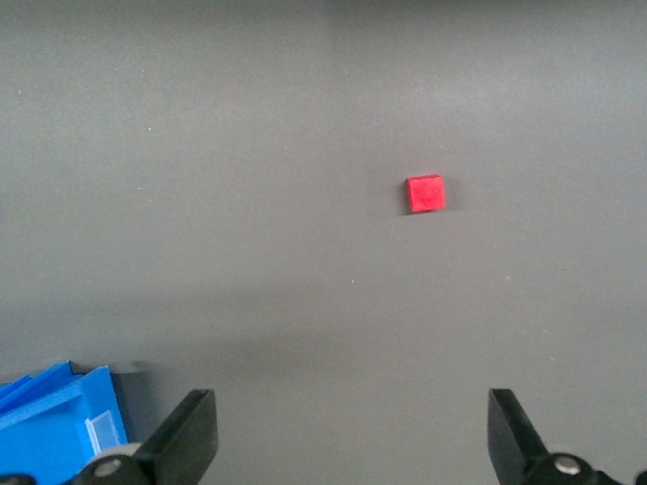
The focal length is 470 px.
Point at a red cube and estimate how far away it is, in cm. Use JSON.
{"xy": [424, 189], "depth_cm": 51.9}
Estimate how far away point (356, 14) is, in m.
0.51
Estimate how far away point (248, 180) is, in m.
0.54
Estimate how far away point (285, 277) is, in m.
0.56
